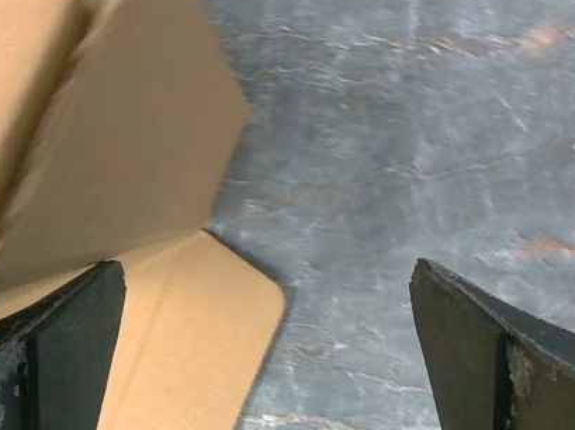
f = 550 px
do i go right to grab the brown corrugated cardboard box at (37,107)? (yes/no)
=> no
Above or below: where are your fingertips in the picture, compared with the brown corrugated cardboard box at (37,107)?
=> below
